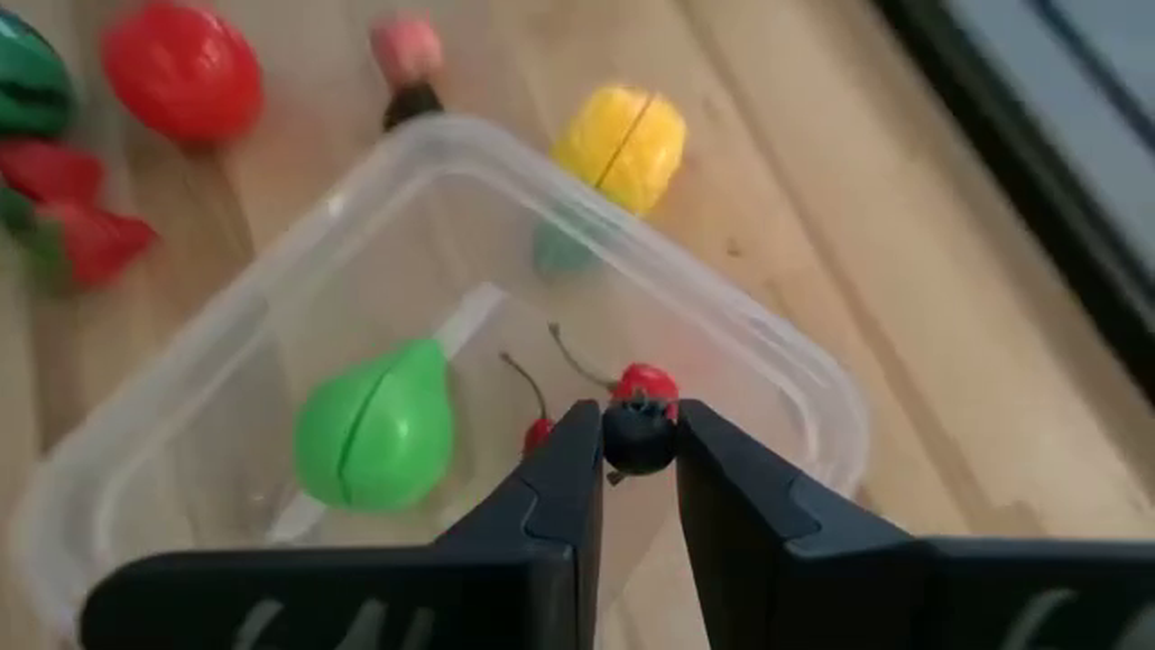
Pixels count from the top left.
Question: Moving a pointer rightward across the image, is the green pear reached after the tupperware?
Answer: no

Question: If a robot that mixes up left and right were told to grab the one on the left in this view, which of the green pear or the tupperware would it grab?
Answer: the tupperware

